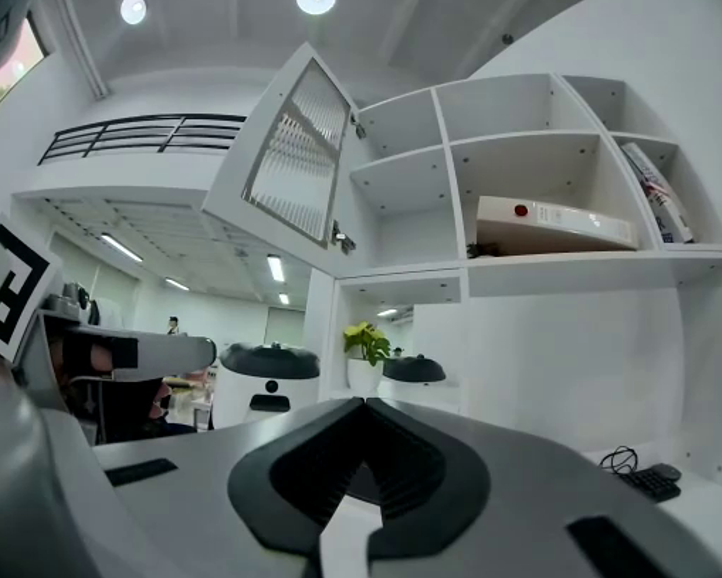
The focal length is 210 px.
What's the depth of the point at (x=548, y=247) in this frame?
33.8 cm
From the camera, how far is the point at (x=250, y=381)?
78.1 cm
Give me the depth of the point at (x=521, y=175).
46.9 cm
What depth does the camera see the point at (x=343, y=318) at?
47.8 cm
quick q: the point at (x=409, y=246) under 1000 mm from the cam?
Yes
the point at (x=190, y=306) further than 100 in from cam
Yes
